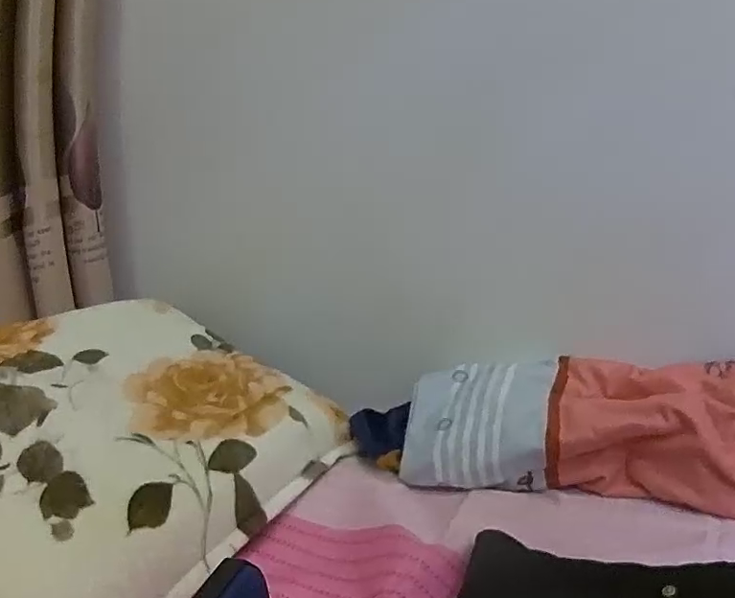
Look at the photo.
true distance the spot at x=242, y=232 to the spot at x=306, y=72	24.3 centimeters
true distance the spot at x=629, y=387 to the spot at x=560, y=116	31.1 centimeters
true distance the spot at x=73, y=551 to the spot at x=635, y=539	48.7 centimeters
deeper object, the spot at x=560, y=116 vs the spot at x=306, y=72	the spot at x=306, y=72
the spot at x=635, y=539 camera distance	45.9 centimeters
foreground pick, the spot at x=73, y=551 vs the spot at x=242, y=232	the spot at x=73, y=551
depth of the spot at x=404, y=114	69.7 centimeters
